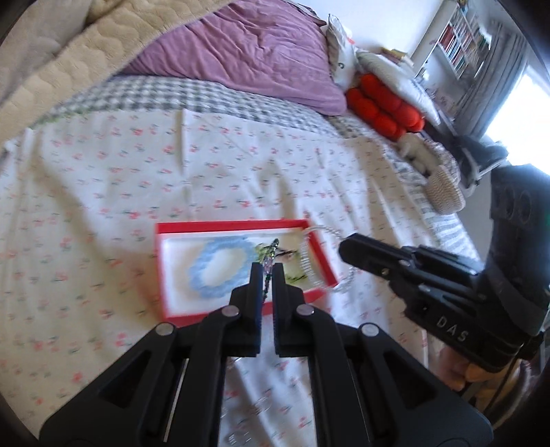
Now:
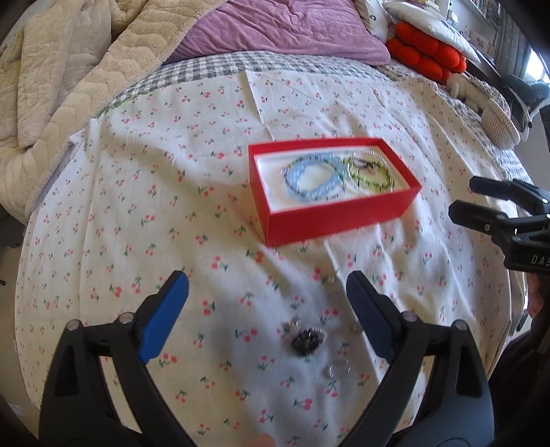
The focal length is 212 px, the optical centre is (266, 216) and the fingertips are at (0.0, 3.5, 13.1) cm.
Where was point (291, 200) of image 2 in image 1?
[193, 293]
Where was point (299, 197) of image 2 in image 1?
[201, 291]
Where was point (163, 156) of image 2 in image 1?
[76, 206]
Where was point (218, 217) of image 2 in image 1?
[121, 294]
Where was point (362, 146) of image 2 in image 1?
[284, 228]
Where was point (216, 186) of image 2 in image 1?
[123, 257]
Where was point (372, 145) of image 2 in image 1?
[295, 226]
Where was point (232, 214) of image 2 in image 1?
[134, 293]
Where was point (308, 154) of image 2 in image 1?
[220, 237]
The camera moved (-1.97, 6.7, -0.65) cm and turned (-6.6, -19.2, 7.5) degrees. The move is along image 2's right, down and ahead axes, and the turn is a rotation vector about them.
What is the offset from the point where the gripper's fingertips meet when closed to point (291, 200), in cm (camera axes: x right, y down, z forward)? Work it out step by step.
In image 1: (193, 293)
Lens distortion: too large to triangulate
Depth ≈ 18.8 cm
Right of the camera = (x − centre x) × depth / focal length = (291 − 266) × 18.8 / 212 = 2.2 cm
Down from the camera = (y − centre y) × depth / focal length = (200 − 216) × 18.8 / 212 = -1.4 cm
From the fingertips = (right, down, depth) − fingertips = (2.2, -1.4, 18.8) − (0.0, 3.5, 13.1) = (2.2, -4.9, 5.7) cm
Between the fingers? no
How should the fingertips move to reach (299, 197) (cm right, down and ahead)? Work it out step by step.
In image 1: (201, 291)
Lens distortion: too large to triangulate
Depth ≈ 18.9 cm
Right of the camera = (x − centre x) × depth / focal length = (299 − 266) × 18.9 / 212 = 2.9 cm
Down from the camera = (y − centre y) × depth / focal length = (197 − 216) × 18.9 / 212 = -1.7 cm
From the fingertips = (right, down, depth) − fingertips = (2.9, -1.7, 18.9) − (0.0, 3.5, 13.1) = (2.9, -5.2, 5.8) cm
Between the fingers? no
